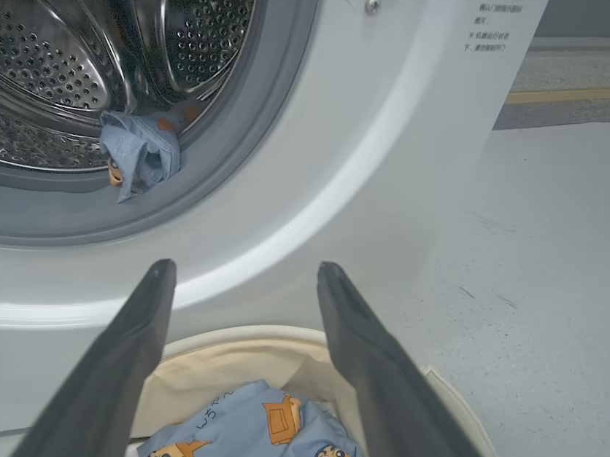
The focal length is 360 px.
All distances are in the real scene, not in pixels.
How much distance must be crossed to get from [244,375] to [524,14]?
0.368 m

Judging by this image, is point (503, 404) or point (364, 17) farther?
point (503, 404)

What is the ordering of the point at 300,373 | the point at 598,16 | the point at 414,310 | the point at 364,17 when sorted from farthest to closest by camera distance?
1. the point at 598,16
2. the point at 414,310
3. the point at 300,373
4. the point at 364,17

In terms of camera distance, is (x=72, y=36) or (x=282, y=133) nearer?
(x=282, y=133)

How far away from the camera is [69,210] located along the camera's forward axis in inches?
10.01

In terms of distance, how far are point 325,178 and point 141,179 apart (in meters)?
0.140

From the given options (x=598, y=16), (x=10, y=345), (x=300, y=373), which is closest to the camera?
(x=10, y=345)

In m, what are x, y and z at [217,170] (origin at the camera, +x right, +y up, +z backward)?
(-0.065, 0.042, -0.258)

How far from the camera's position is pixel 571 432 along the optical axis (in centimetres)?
53.0

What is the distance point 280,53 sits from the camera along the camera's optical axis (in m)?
0.220

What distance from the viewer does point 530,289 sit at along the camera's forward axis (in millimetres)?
743

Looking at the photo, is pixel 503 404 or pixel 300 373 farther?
pixel 503 404

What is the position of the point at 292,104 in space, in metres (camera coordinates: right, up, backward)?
(-0.010, 0.083, -0.246)

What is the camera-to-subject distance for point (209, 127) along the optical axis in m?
0.251

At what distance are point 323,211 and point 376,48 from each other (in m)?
0.119

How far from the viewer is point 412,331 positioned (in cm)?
64.1

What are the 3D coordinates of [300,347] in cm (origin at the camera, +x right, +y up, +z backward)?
(-0.5, -12.0, -35.4)

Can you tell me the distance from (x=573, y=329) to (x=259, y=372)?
0.613 metres

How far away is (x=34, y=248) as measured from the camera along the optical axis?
25.9cm

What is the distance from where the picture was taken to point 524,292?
73.9 cm

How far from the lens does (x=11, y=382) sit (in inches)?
12.90

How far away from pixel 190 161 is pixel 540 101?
1317 millimetres
